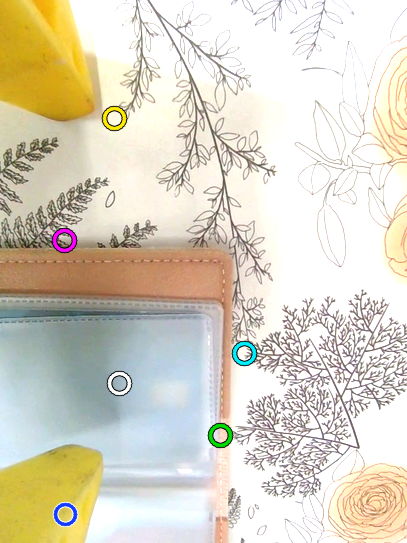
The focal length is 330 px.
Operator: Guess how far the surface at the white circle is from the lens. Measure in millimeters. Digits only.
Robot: 110
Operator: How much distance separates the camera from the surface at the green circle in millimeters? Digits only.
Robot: 121
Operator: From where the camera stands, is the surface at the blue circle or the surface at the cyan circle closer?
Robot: surface at the blue circle
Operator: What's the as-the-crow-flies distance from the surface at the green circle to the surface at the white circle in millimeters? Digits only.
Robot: 42
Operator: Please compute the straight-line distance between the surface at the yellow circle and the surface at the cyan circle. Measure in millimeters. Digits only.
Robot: 85
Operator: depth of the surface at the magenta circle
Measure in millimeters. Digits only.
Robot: 104
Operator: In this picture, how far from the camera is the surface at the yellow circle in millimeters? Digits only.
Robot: 96
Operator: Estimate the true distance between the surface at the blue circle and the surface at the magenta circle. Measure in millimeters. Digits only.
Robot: 72
